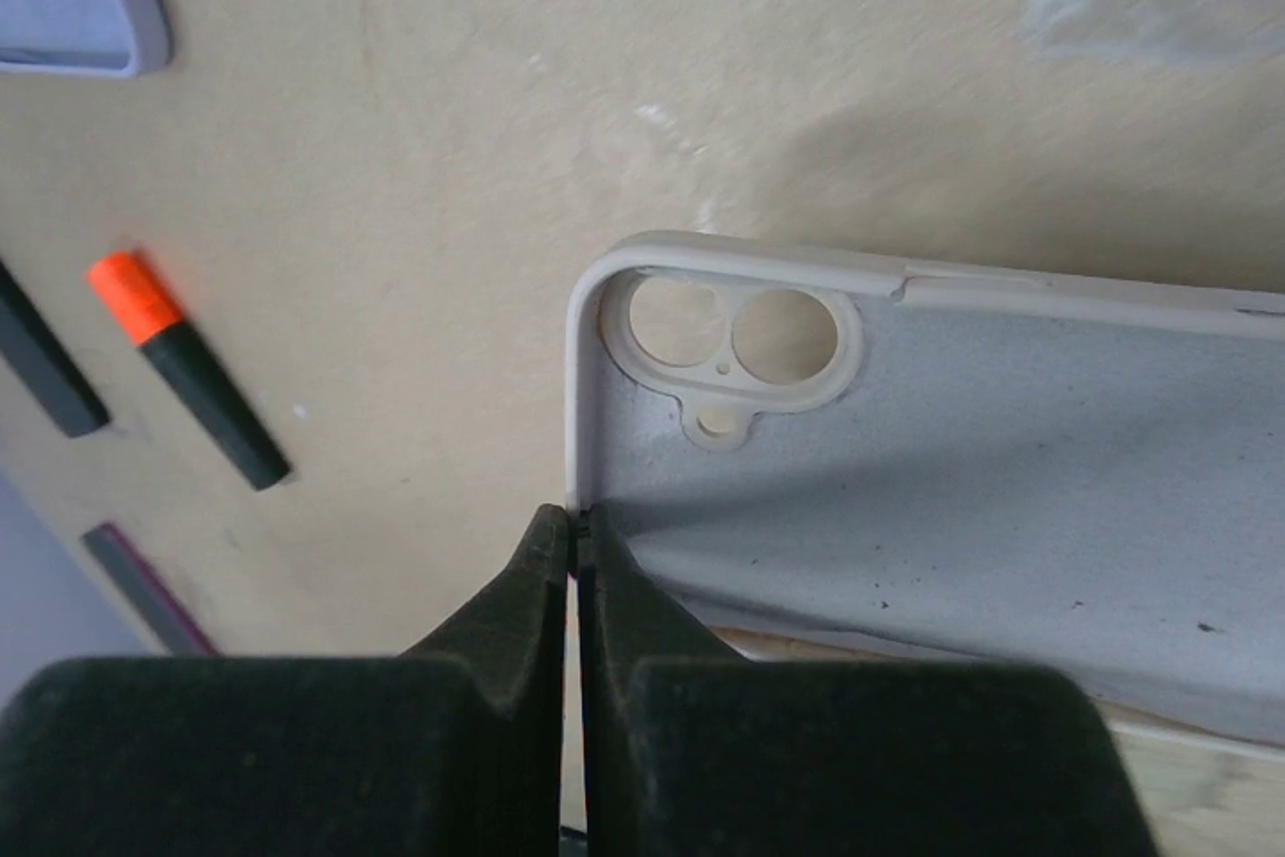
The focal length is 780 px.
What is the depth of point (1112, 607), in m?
0.134
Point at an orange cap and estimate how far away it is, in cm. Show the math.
Position in the image: (124, 281)
Edges: (106, 258), (160, 331)
Size in pixels = sqrt((160 - 106)^2 + (331 - 258)^2) = 91 px
True size: about 3.2 cm
Depth = focal length * true size / size in pixels = 780 * 3.2 / 91 = 27.4 cm
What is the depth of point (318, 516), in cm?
33.2
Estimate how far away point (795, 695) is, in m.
0.034
